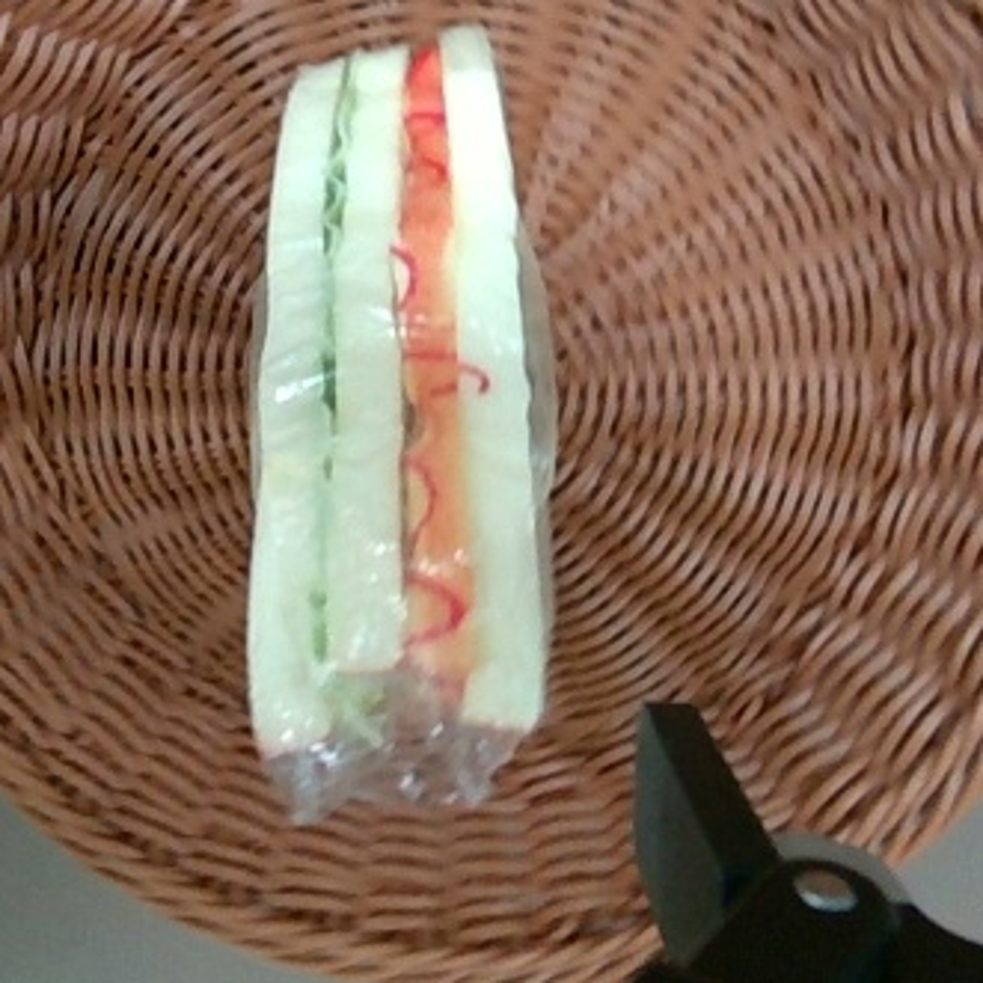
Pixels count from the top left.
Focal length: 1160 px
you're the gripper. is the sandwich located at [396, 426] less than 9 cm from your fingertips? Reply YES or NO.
YES

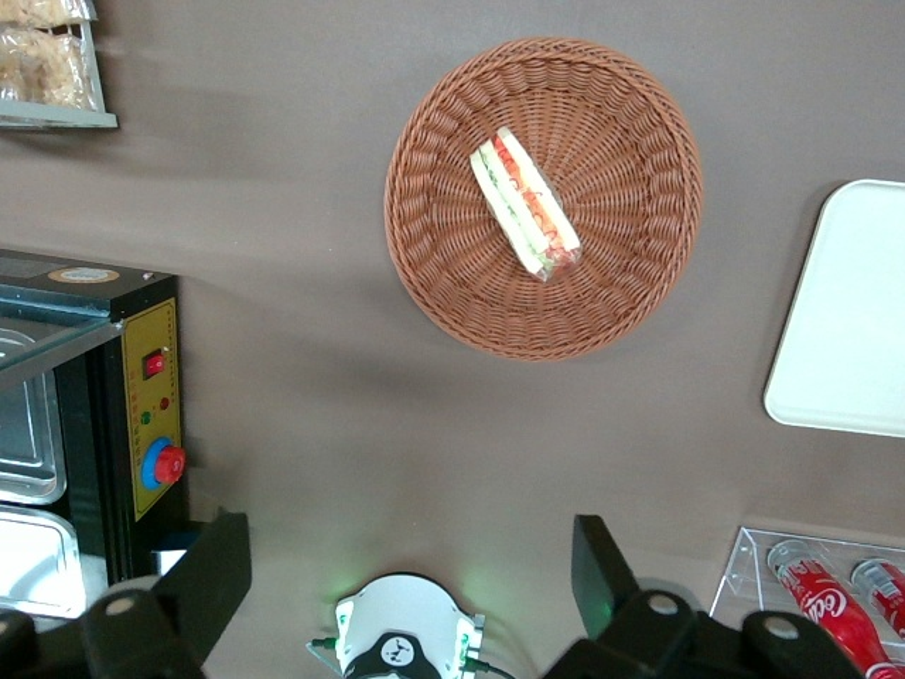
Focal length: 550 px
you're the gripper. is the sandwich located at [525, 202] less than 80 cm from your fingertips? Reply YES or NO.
YES

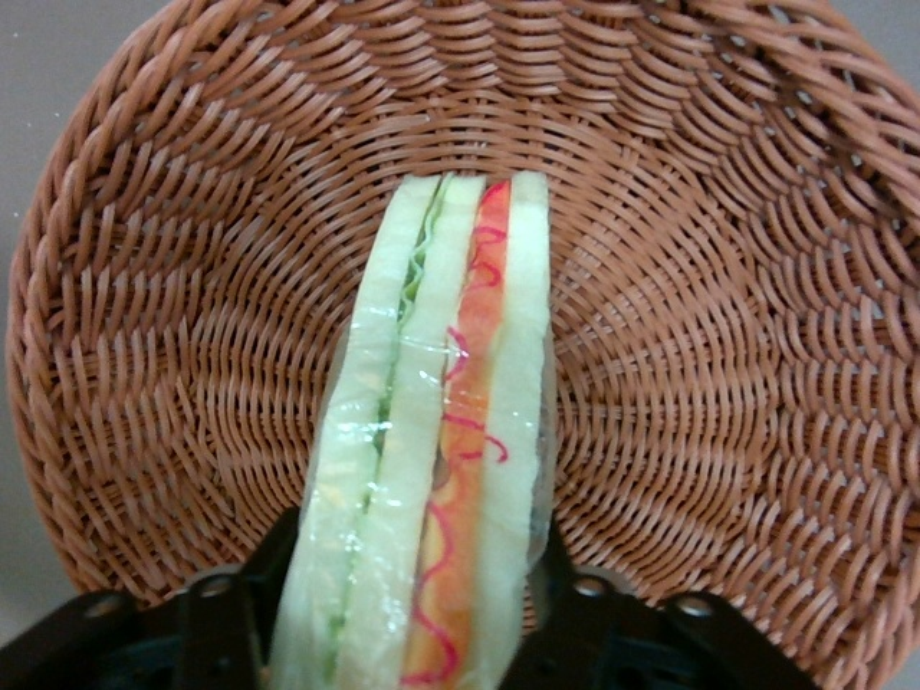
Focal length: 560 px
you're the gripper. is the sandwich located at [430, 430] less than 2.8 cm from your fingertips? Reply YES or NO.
NO

